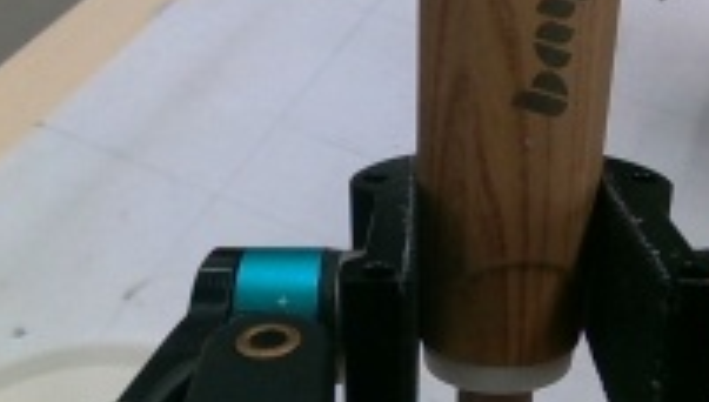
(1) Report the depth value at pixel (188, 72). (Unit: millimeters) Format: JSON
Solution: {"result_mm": 528}
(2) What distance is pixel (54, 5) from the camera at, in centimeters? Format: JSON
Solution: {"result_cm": 162.8}
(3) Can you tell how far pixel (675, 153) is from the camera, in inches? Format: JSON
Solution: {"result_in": 19.1}
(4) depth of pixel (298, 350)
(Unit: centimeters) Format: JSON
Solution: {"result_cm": 6.9}
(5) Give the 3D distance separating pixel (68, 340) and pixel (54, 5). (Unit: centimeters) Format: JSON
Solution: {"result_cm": 139.7}
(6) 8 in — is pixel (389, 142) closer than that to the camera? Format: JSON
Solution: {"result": false}
